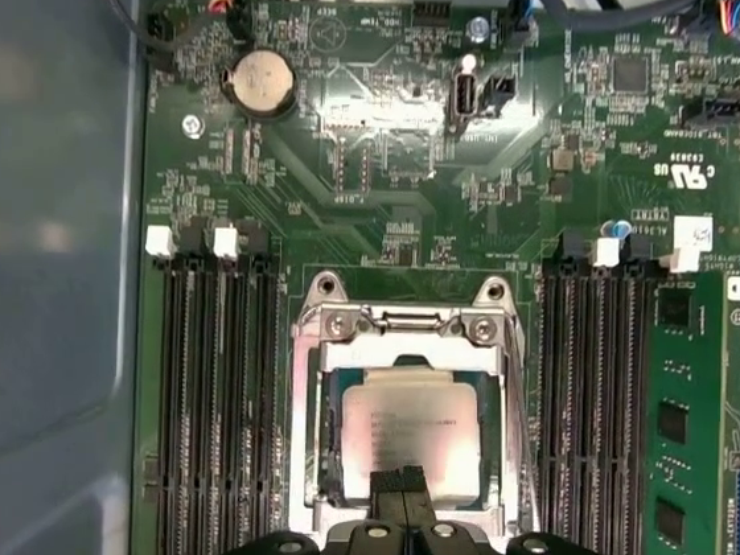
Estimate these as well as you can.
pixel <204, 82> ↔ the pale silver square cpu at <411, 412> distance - 12.9 centimeters
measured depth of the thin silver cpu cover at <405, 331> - 16.8 centimeters
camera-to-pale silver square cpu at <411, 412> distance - 16.5 centimeters
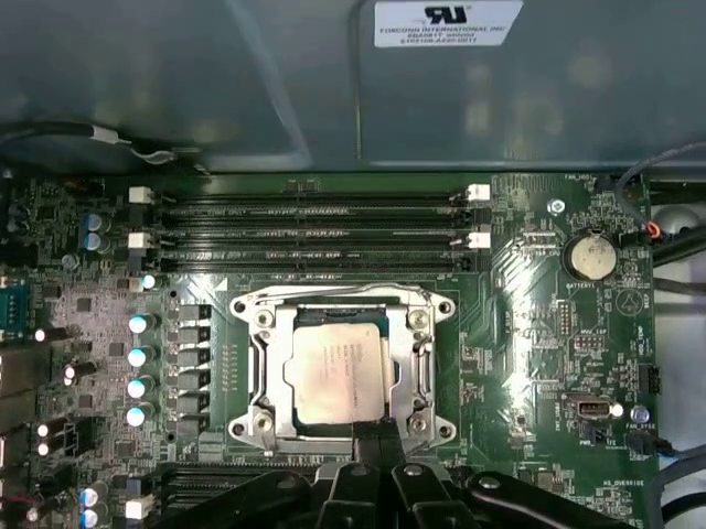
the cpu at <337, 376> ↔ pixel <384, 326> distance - 3.0 centimeters
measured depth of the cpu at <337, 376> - 19.1 centimeters
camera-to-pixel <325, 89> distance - 12.6 centimeters
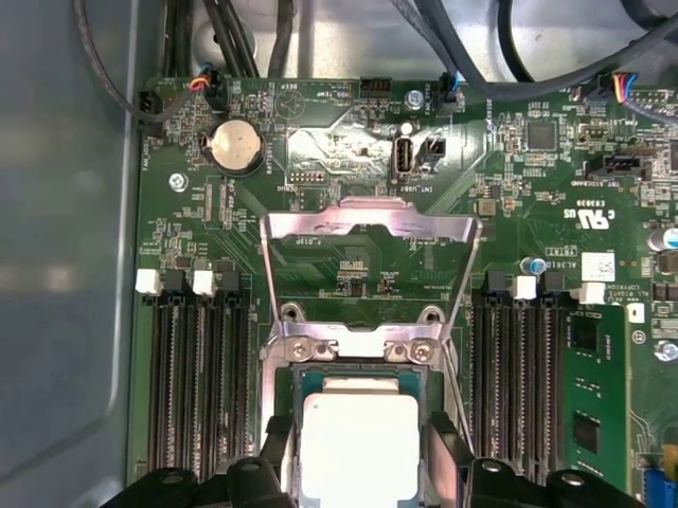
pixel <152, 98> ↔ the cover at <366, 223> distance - 9.6 centimeters
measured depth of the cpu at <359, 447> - 15.1 centimeters
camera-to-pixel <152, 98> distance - 16.1 centimeters
